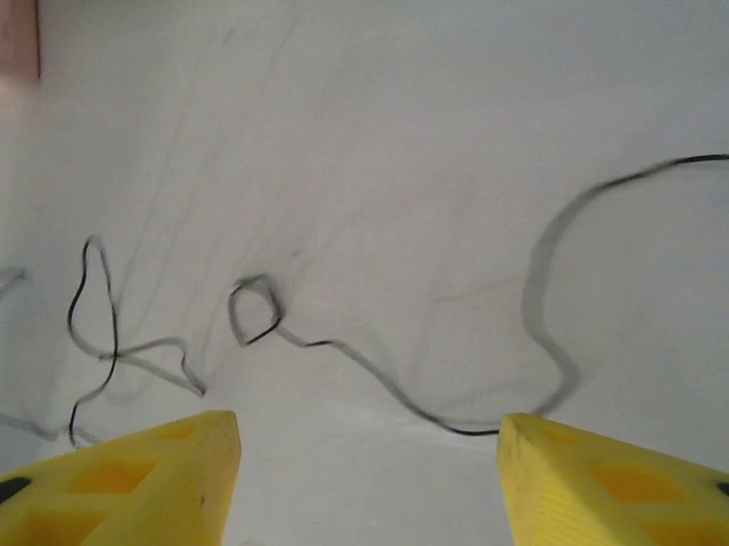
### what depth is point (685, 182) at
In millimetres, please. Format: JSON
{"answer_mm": 151}

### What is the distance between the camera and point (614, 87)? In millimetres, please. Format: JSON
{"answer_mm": 157}

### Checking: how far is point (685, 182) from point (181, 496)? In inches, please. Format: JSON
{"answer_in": 6.8}

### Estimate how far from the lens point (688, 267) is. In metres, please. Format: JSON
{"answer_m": 0.152}

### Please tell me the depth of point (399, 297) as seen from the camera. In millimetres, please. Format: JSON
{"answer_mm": 202}

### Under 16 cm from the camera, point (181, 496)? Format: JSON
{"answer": true}

